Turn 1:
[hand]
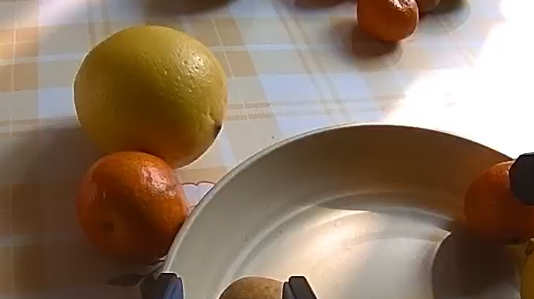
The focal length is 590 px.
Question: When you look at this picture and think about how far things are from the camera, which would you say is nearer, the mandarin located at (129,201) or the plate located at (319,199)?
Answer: The mandarin

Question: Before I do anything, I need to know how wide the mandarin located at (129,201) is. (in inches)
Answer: Approx. 1.4in

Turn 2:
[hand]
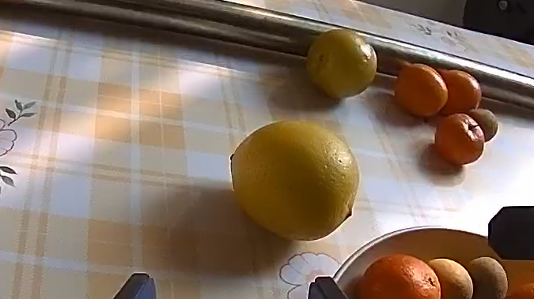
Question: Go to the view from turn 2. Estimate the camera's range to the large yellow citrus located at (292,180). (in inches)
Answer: Approx. 10.3in

